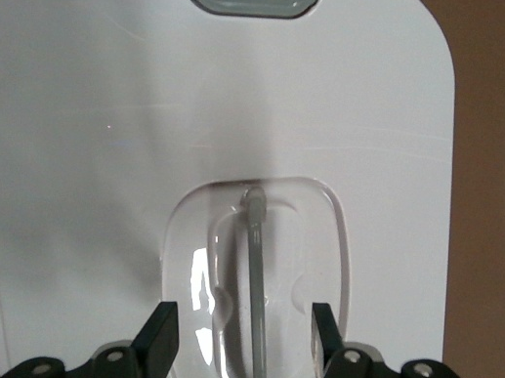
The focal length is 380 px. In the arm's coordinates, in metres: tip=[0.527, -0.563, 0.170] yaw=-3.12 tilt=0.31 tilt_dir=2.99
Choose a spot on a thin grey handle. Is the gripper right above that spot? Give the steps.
Thin grey handle: at (257, 294)
Where the gripper would land: (230, 306)
Offset right in the picture ≈ 0.011 m
Offset up in the picture ≈ 0.008 m
Picture right, in the arm's axes = (cos(yaw), sin(yaw)) = (cos(-3.12), sin(-3.12)) = (-1.000, -0.022)
Picture up, in the arm's axes = (-sin(yaw), cos(yaw)) = (0.022, -1.000)
Move = offset right · picture right + offset up · picture up = 0.011 · (-1.000, -0.022) + 0.008 · (0.022, -1.000) = (-0.011, -0.008) m
Target = tip + move = (0.527, -0.563) + (-0.011, -0.008) = (0.516, -0.571) m
Length of the move = √((-0.011)² + (-0.008)²) = 0.014 m
Lined up (within 0.02 m)? 0.014 < 0.02, so yes
